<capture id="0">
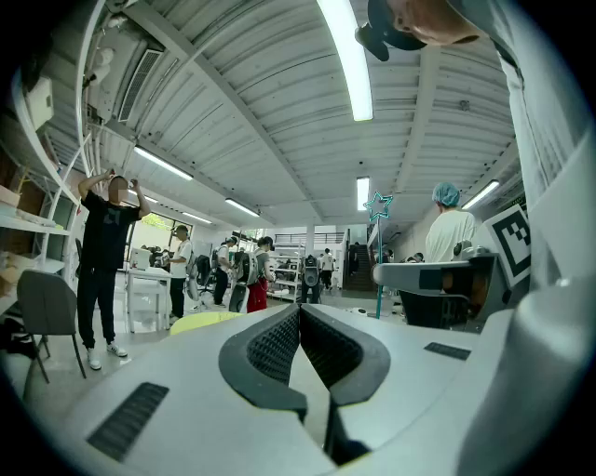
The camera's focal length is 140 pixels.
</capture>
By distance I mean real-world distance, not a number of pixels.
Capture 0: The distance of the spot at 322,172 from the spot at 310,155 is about 0.51 m.
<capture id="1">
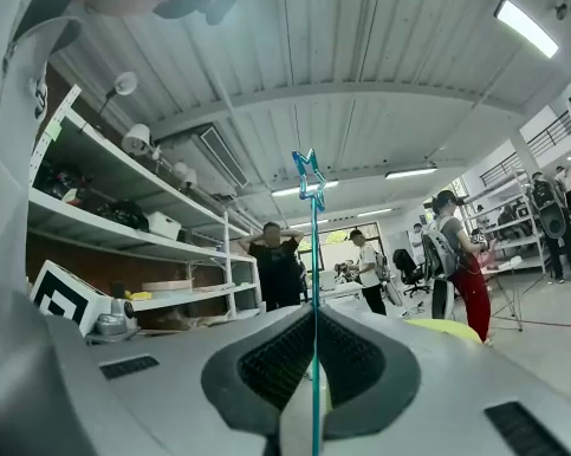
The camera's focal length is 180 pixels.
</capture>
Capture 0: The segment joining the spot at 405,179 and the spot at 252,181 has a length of 3.13 m.
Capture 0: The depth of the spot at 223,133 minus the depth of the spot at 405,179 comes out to -0.37 m.
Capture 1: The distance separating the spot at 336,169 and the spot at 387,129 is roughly 1.25 m.
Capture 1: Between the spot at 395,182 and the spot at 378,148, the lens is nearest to the spot at 378,148.
